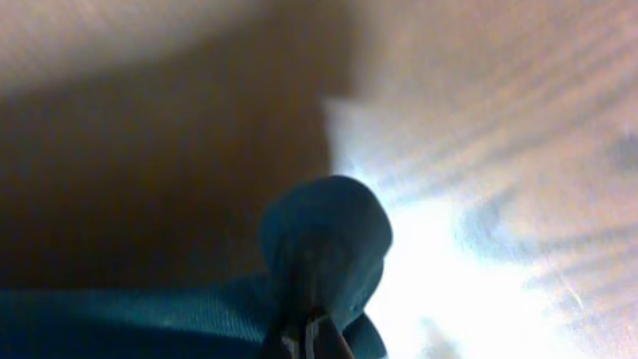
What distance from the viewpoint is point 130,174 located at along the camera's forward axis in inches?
7.74

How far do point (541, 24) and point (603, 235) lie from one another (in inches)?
4.27

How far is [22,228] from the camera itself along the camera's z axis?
204mm

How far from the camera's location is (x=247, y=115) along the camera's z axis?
190 mm

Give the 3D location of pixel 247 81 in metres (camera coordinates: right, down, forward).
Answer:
(-0.031, -0.042, 0.185)

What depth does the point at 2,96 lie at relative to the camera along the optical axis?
7.17 inches

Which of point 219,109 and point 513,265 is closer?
point 219,109

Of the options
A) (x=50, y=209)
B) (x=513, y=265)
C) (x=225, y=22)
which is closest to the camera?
(x=225, y=22)

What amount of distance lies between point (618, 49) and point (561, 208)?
0.073 metres

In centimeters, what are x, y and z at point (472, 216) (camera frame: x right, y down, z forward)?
(7.3, 1.8, 21.2)

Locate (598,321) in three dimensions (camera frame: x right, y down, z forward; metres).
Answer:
(0.148, 0.076, 0.237)

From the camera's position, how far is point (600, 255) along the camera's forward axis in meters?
0.222

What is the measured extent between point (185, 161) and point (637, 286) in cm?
23.5

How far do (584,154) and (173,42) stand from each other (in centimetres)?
18.8

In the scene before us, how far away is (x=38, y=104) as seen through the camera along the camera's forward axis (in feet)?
0.604

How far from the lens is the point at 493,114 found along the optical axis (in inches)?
7.67

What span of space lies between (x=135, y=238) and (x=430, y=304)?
152 millimetres

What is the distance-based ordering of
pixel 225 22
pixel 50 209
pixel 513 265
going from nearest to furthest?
pixel 225 22, pixel 50 209, pixel 513 265

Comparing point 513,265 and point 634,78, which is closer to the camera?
point 634,78

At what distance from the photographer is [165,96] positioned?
0.185 m

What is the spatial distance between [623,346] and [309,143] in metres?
0.206

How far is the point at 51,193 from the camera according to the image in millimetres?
198

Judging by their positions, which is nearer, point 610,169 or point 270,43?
point 270,43
